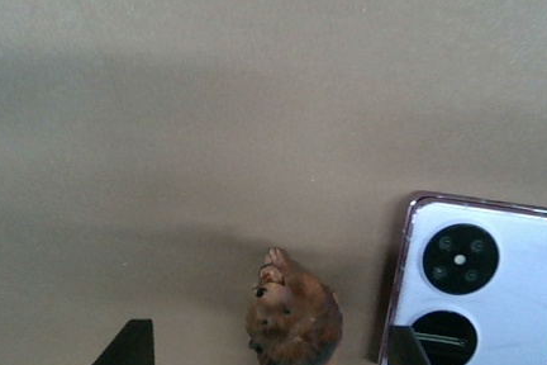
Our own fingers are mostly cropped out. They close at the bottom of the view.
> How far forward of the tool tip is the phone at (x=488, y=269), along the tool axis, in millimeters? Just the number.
41
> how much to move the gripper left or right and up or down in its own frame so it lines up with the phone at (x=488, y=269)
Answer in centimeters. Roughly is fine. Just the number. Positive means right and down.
[9, -2]
